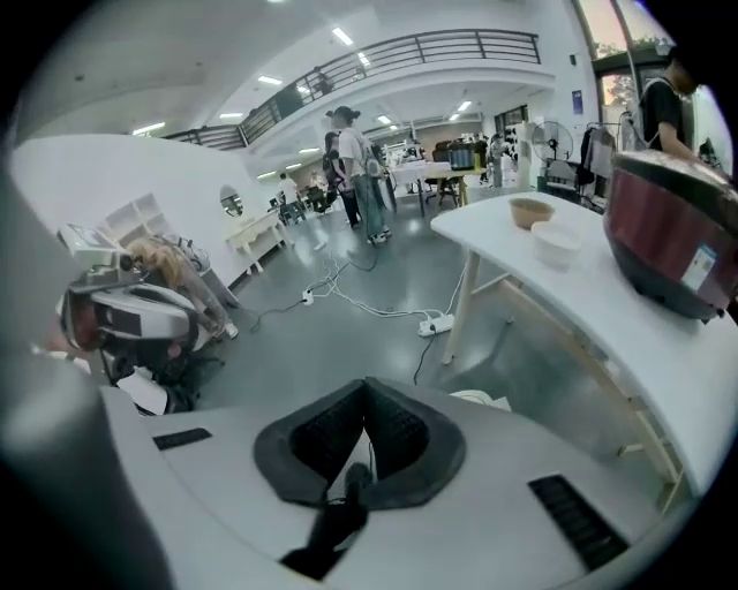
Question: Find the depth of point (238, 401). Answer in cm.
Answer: I'd say 96.9 centimeters.

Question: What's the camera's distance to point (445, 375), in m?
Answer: 0.805 meters from the camera.

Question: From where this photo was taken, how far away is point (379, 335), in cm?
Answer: Depth: 111.9 centimeters.

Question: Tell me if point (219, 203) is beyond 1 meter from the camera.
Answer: yes

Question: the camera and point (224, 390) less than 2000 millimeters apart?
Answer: yes

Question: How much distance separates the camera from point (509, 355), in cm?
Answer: I'd estimate 75.3 centimeters.

